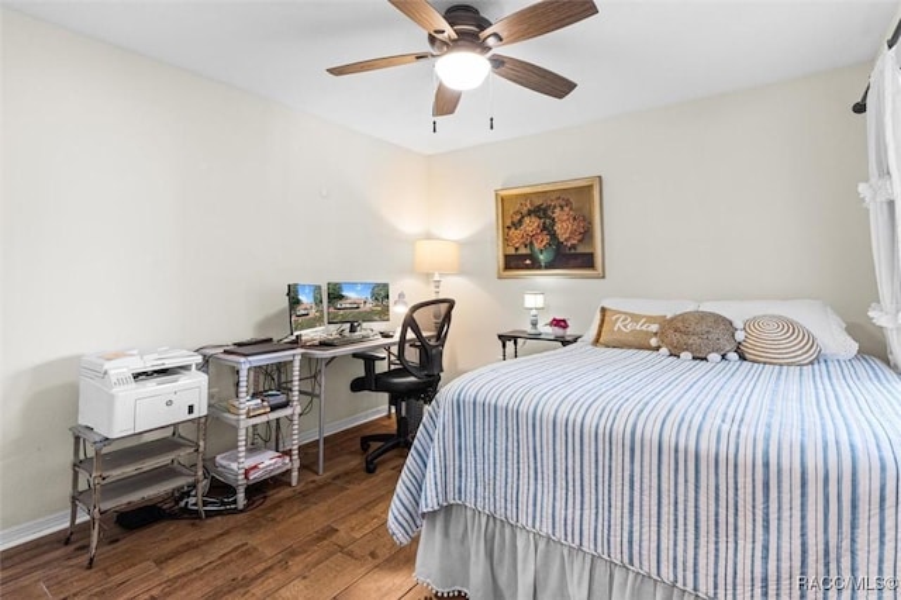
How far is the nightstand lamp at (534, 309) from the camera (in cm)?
354.5
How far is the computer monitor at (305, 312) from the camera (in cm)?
284.7
